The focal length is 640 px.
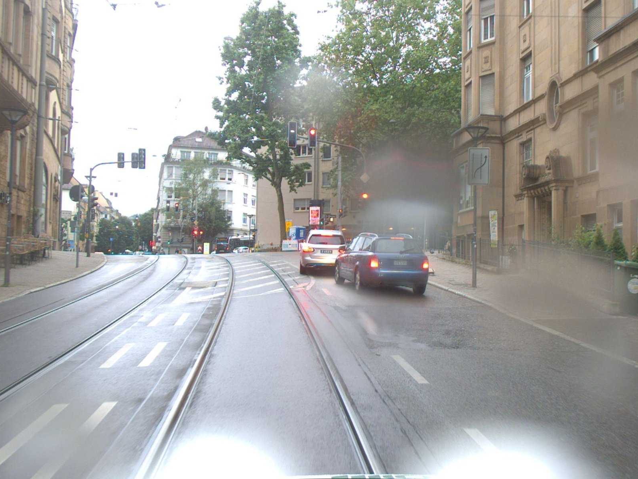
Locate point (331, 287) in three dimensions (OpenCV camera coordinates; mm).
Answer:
(348, 1224, 17304)

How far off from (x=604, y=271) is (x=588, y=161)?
7666 millimetres

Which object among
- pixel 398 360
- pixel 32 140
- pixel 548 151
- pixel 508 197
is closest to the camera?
pixel 398 360

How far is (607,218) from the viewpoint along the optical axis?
56.7 feet

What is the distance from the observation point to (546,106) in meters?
23.3

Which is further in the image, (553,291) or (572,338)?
(553,291)

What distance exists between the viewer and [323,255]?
21.4 metres

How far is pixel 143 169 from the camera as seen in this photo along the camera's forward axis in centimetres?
4347

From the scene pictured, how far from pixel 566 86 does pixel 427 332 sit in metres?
15.3

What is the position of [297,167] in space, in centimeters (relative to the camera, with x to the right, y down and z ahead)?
(-212, -684, 6416)

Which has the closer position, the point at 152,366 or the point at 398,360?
the point at 152,366

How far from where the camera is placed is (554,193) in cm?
2136

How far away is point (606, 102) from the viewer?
17.5 metres

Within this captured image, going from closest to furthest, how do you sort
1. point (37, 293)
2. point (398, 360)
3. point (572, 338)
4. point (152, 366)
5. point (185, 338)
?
point (152, 366)
point (398, 360)
point (185, 338)
point (572, 338)
point (37, 293)

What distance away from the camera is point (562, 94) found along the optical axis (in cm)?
2209

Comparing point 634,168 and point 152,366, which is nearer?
point 152,366

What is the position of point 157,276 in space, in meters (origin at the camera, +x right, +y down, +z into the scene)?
(-5.10, 1.11, 20.62)

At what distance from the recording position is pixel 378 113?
173 ft

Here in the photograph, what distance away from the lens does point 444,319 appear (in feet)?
37.3

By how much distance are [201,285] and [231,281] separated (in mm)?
1328

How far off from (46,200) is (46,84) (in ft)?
24.4

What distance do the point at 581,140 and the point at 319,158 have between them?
5366 centimetres

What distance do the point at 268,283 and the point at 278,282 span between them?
1.02ft
